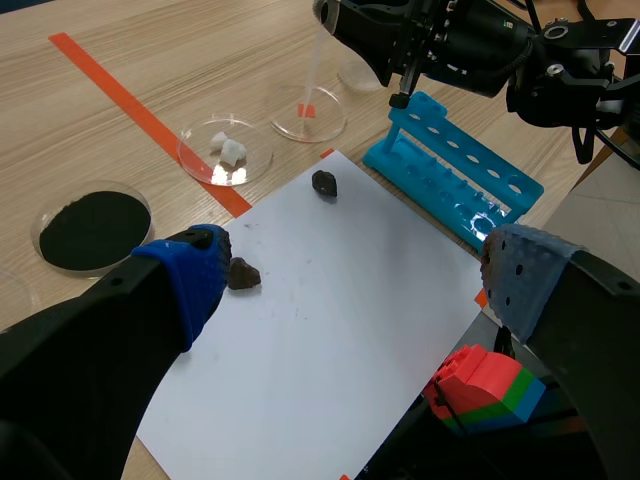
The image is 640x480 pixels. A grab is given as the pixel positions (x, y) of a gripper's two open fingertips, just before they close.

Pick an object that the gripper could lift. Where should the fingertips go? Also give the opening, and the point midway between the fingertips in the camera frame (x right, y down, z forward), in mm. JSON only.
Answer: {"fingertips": [[211, 165], [241, 140]], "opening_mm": 46, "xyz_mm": [-95, -93, 387]}

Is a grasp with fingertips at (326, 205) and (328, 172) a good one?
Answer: Yes

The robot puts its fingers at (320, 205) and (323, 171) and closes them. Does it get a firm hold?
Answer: Yes

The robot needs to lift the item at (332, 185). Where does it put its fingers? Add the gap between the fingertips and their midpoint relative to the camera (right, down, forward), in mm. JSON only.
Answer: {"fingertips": [[305, 198], [340, 176]], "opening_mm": 47, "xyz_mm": [0, -58, 383]}

